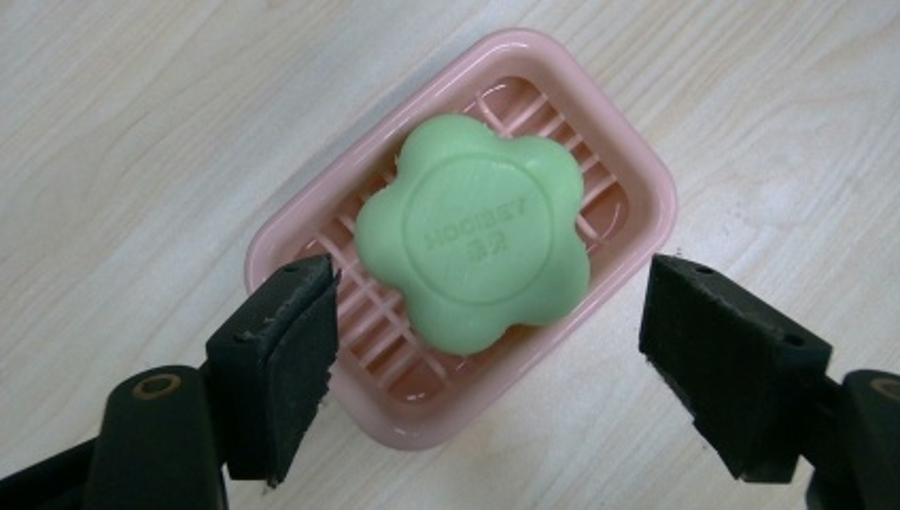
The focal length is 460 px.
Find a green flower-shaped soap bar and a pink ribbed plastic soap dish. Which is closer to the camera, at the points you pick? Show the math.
Green flower-shaped soap bar: at (474, 230), depth: about 11.7 cm
Pink ribbed plastic soap dish: at (637, 181), depth: about 14.3 cm
Comparison: 11.7 < 14.3
Closer: green flower-shaped soap bar
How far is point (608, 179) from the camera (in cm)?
15.2
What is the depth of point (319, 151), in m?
0.168
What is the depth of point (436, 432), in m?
0.137
